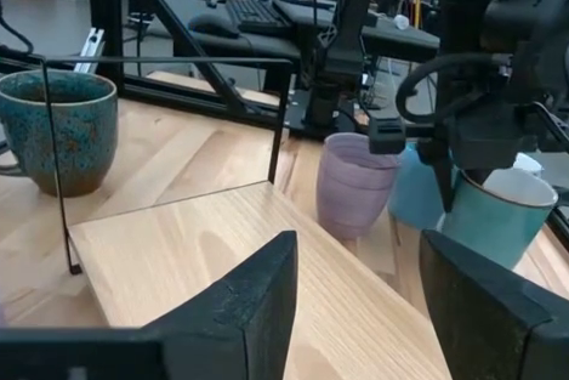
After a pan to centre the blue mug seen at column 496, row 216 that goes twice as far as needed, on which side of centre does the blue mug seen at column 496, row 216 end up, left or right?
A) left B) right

A)

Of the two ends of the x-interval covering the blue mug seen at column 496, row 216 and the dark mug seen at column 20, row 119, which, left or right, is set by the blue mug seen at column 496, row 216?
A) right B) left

A)

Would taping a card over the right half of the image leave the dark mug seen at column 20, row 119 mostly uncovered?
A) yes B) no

A)

